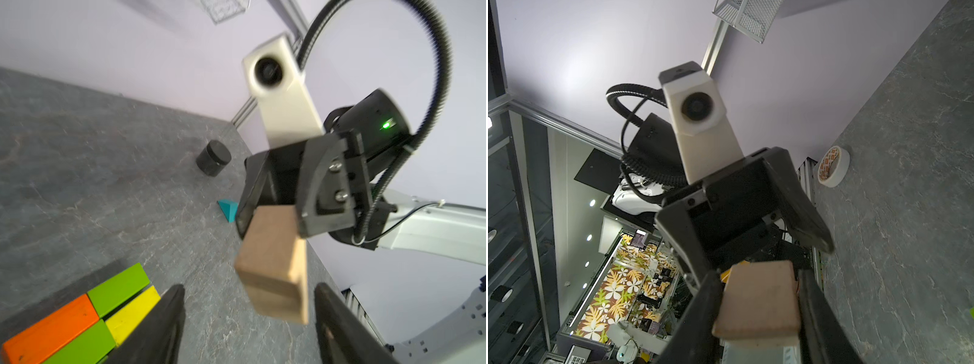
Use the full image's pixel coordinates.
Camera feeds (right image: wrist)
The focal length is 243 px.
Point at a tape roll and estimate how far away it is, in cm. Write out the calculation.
Position in the image: (832, 168)
Edge pixels: (823, 184), (842, 148)
Span in the image = sqrt((842 - 823)^2 + (184 - 148)^2) = 41 px
Actual span ≈ 9.1 cm
Distance = focal length * actual span / span in the image = 243 * 9.1 / 41 = 53.9 cm
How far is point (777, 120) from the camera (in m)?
0.712
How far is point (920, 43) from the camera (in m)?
0.475
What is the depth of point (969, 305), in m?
0.241
